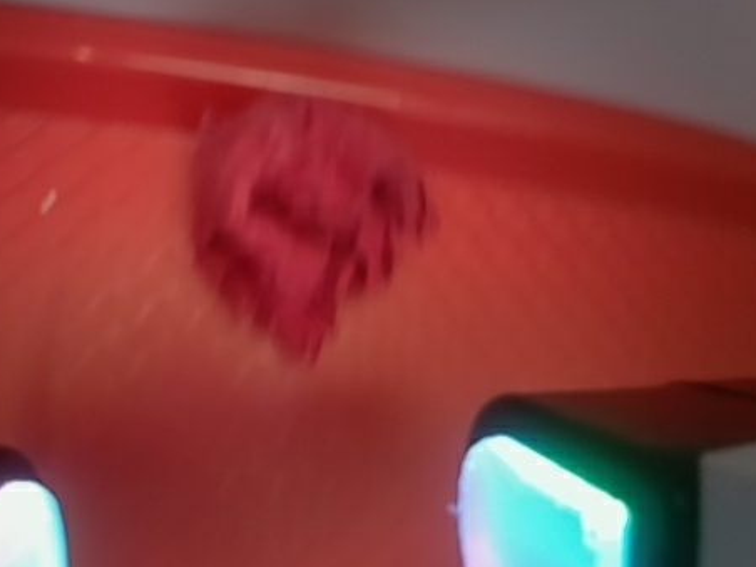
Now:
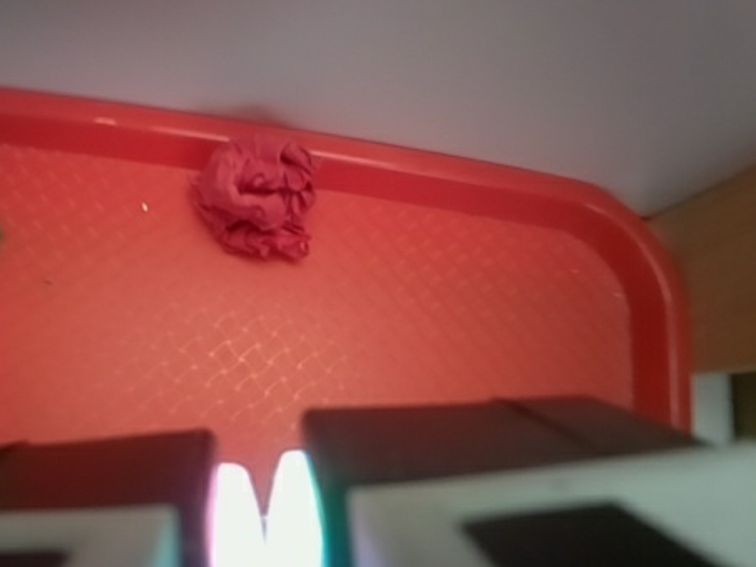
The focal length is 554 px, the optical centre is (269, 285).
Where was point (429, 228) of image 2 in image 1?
[549, 230]
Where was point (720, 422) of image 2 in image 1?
out of view
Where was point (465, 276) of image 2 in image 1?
[605, 313]
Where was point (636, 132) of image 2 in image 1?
out of view
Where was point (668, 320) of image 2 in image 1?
out of view
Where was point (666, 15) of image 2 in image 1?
out of view
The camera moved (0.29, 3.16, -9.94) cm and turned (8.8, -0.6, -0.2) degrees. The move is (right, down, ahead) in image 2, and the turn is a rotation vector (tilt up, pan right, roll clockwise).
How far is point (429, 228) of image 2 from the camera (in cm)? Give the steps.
Match in image 1: (549, 230)
Lens distortion: small
Without the rotation = (549, 230) rotated by (-8.8, 0.6, 0.2) degrees = (555, 316)
Parallax in x = 555 - 429 = 126 px
Pixels from centre = 555 - 269 = 286 px
Depth = (focal length · move right - pixels from centre · move ahead) / parallax = (554 · 0.29 - 286 · (-9.94)) / 126 = (160.66 - (-2842.84)) / 126 = 3003.5 / 126 = 23.8 cm
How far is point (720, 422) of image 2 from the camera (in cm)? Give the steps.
Match in image 1: out of view, so can't triangulate
Estimated depth ≈ 23.4 cm
